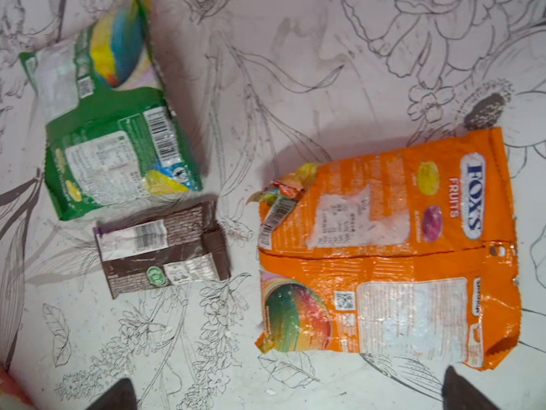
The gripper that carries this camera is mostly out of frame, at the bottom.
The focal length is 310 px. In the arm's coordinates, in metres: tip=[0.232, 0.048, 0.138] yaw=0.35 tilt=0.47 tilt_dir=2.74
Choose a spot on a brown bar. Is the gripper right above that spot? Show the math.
Brown bar: pixel (164, 255)
Where the gripper would land: (340, 288)
Gap right in the image ≈ -0.138 m
Gap up in the image ≈ 0.003 m
Image right, in the arm's axes = (cos(yaw), sin(yaw)) = (cos(0.35), sin(0.35)) = (0.939, 0.343)
Image up, in the arm's axes = (-sin(yaw), cos(yaw)) = (-0.343, 0.939)
Move = gap right · image right + gap up · image up = -0.138 · (0.939, 0.343) + 0.003 · (-0.343, 0.939) = (-0.131, -0.045) m
Goal = tip + move = (0.232, 0.048) + (-0.131, -0.045) = (0.101, 0.003) m
Distance to move = √((-0.131)² + (-0.045)²) = 0.139 m
Lined up (within 0.02 m)? 0.139 ≥ 0.02, so no
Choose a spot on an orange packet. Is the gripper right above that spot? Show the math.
Orange packet: pixel (389, 256)
Where the gripper would land: (340, 288)
Gap right in the image ≈ 0.026 m
Gap up in the image ≈ 0.018 m
Image right, in the arm's axes = (cos(yaw), sin(yaw)) = (cos(0.35), sin(0.35)) = (0.939, 0.343)
Image up, in the arm's axes = (-sin(yaw), cos(yaw)) = (-0.343, 0.939)
Move = gap right · image right + gap up · image up = 0.026 · (0.939, 0.343) + 0.018 · (-0.343, 0.939) = (0.018, 0.026) m
Goal = tip + move = (0.232, 0.048) + (0.018, 0.026) = (0.250, 0.074) m
Distance to move = √(0.018² + 0.026²) = 0.032 m
Lined up (within 0.02 m)? 0.032 ≥ 0.02, so no
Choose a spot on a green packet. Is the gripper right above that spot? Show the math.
Green packet: pixel (114, 118)
Where the gripper would land: (340, 288)
Gap right in the image ≈ -0.160 m
Gap up in the image ≈ 0.097 m
Image right, in the arm's axes = (cos(yaw), sin(yaw)) = (cos(0.35), sin(0.35)) = (0.939, 0.343)
Image up, in the arm's axes = (-sin(yaw), cos(yaw)) = (-0.343, 0.939)
Move = gap right · image right + gap up · image up = -0.160 · (0.939, 0.343) + 0.097 · (-0.343, 0.939) = (-0.184, 0.036) m
Goal = tip + move = (0.232, 0.048) + (-0.184, 0.036) = (0.048, 0.084) m
Distance to move = √((-0.184)² + 0.036²) = 0.187 m
Lined up (within 0.02 m)? 0.187 ≥ 0.02, so no
